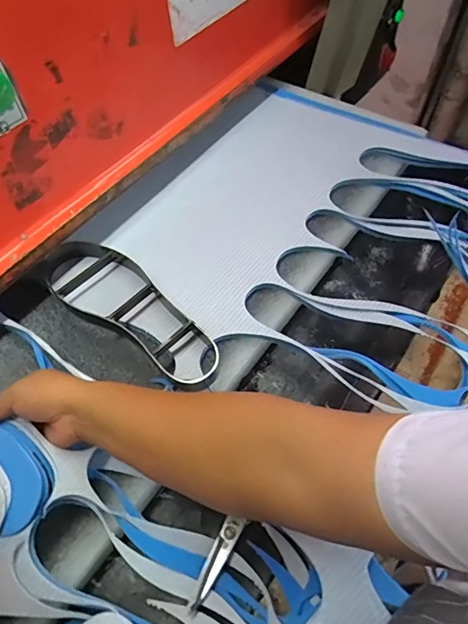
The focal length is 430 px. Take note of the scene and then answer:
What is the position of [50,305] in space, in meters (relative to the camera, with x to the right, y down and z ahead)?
(-0.247, -0.010, 0.586)

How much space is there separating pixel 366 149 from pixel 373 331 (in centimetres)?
32.4

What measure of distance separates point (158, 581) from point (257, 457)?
0.199 metres

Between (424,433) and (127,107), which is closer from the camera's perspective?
(424,433)

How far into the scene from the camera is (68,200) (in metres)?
0.553

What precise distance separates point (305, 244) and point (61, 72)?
36.4cm

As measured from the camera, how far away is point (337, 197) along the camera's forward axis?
655 millimetres

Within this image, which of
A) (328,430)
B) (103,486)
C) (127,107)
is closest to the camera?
(328,430)

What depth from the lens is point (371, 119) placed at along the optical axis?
2.383ft

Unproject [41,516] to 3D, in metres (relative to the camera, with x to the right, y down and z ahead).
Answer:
(-0.175, 0.185, 0.405)

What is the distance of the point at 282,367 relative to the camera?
0.563 meters

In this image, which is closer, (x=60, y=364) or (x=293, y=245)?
(x=60, y=364)

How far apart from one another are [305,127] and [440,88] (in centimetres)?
114.4

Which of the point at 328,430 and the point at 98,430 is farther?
the point at 98,430

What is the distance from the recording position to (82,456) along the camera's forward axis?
0.442 meters

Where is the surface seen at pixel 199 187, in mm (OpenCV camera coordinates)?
(-56, -202, 694)

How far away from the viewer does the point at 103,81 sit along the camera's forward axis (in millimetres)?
505

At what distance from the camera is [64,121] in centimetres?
50.4

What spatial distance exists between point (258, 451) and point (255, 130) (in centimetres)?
58.5

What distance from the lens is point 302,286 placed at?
0.583 metres

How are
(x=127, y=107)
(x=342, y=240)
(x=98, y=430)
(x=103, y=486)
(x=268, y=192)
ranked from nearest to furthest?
(x=98, y=430)
(x=103, y=486)
(x=127, y=107)
(x=342, y=240)
(x=268, y=192)

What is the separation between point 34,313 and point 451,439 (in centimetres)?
51.5

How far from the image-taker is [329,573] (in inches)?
15.12
